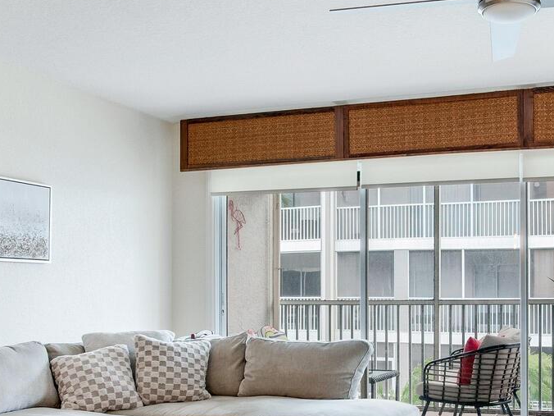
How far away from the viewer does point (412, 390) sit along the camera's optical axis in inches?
239

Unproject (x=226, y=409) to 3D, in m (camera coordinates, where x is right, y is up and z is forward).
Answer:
(-0.29, -1.15, 4.44)

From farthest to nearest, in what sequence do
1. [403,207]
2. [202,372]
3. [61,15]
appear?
[403,207], [202,372], [61,15]

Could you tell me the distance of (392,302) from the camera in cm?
610

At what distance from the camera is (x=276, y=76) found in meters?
5.30

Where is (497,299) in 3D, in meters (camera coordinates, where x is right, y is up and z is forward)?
(1.65, -0.68, 5.76)

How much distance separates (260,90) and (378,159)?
3.29 feet

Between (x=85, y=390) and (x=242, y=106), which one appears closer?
(x=85, y=390)

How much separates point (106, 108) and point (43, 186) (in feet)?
3.07

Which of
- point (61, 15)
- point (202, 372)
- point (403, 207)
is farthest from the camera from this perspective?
point (403, 207)

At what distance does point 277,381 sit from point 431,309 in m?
1.68

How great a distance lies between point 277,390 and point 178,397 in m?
0.61

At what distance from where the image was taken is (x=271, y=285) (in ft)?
21.4

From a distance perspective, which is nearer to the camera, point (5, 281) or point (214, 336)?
point (5, 281)

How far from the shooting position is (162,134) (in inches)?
259

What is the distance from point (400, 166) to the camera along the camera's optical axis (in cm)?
588

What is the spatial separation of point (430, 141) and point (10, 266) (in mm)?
2952

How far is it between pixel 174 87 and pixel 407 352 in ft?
8.68

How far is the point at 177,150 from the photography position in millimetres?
6691

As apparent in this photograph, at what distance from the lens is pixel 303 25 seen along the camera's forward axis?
4293mm

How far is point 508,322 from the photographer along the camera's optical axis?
5.71 m

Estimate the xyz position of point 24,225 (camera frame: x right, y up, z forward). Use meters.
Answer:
(-1.56, -0.12, 5.06)

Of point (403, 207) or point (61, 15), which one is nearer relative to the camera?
point (61, 15)
